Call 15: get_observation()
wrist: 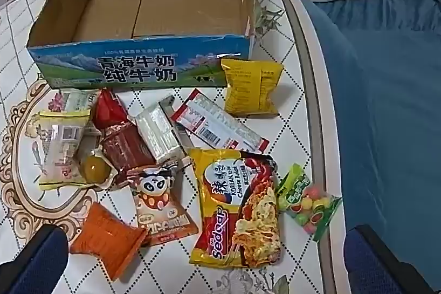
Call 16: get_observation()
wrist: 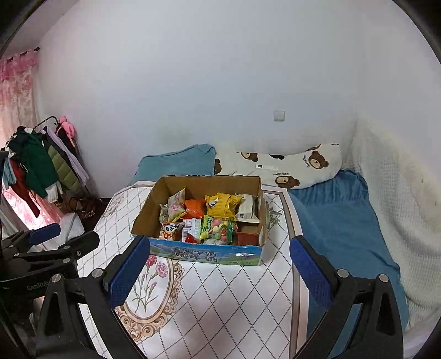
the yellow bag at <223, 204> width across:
7.6 cm.
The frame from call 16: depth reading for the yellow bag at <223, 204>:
48.3 cm.
